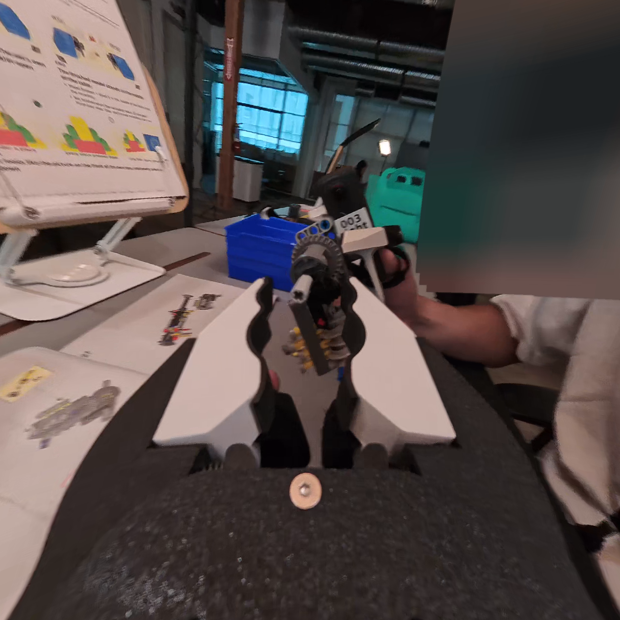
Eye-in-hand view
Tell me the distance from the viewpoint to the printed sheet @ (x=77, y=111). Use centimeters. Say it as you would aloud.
Thirty-two centimetres.
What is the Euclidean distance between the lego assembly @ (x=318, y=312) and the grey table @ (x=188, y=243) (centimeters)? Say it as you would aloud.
Sixty-three centimetres.
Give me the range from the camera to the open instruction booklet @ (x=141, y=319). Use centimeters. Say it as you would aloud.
Thirty-six centimetres.
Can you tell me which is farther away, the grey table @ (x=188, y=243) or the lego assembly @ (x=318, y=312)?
The grey table.
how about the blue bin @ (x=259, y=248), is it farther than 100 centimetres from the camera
No.
